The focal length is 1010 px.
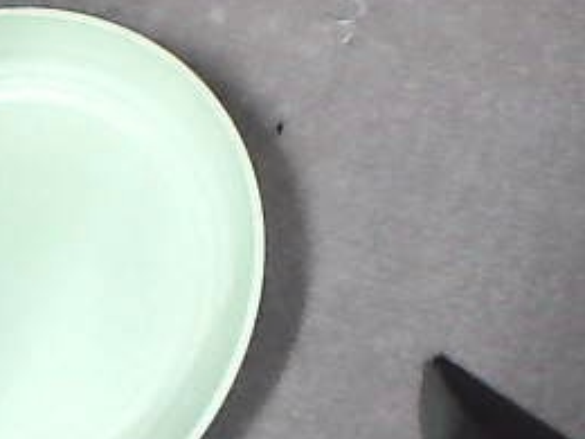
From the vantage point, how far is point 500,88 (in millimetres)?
362

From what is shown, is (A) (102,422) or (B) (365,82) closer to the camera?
(A) (102,422)

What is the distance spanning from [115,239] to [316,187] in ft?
0.23

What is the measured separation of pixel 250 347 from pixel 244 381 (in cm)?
1.1

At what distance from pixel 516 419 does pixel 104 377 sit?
0.24 m

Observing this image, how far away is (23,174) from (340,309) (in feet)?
0.41

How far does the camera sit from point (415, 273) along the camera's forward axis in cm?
33.8

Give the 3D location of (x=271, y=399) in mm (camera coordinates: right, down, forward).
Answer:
(-7, 57, 325)

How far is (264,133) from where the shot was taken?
0.36m

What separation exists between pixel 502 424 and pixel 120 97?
0.28 meters

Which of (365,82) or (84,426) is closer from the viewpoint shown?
(84,426)

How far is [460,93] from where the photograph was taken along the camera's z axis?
1.190 ft

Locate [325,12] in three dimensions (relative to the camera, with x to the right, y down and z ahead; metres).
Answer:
(0.012, -0.078, 0.382)

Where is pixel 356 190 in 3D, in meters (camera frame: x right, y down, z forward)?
(0.022, -0.010, 0.352)

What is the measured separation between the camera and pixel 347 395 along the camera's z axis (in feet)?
1.06

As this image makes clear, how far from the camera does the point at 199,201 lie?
347 millimetres

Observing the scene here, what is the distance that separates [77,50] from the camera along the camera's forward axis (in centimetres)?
36.6

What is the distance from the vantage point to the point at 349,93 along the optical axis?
367 millimetres

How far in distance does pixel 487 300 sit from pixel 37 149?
0.17 m

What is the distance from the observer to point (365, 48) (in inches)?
14.73

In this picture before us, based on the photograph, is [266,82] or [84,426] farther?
[266,82]
